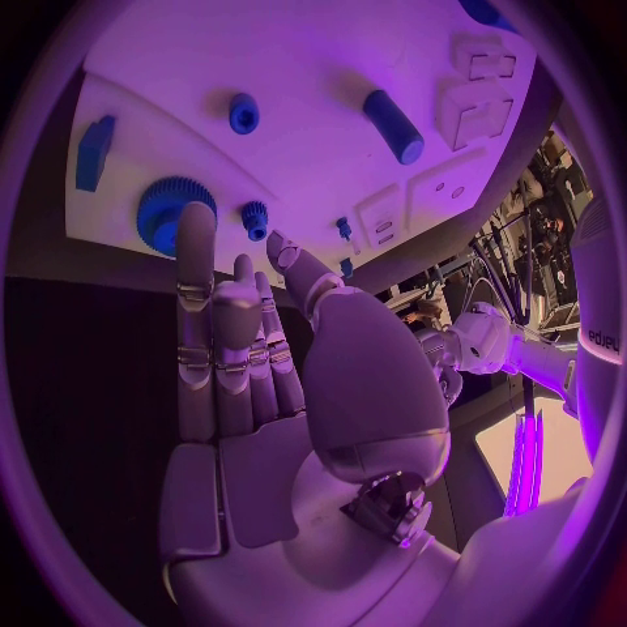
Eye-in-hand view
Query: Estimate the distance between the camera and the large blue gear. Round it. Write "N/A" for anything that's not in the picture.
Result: 8 centimetres
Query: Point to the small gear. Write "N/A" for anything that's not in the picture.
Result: (254, 216)
